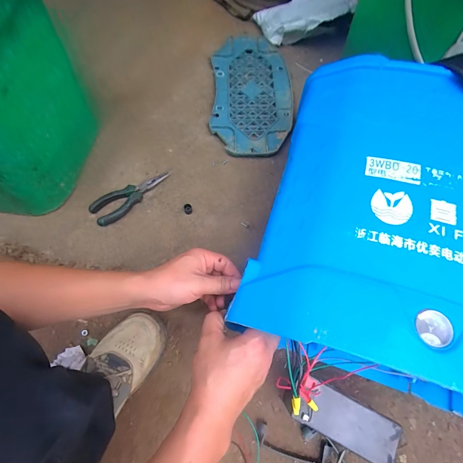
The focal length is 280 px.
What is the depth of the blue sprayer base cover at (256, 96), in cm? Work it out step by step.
Opposite edges: (250, 36), (250, 156)
Actual size parallel to the image plane ~ 27.3 cm
Apparent size = 156 - 36 = 120 px
Distance = focal length * actual size / apparent size = 280 * 27.3 / 120 = 63.7 cm
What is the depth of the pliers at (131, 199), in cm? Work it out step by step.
Opposite edges: (91, 214), (168, 172)
Actual size parallel to the image plane ~ 16.4 cm
Apparent size = sqrt((168 - 91)**2 + (214 - 172)**2) = 88 px
Distance = focal length * actual size / apparent size = 280 * 16.4 / 88 = 52.2 cm
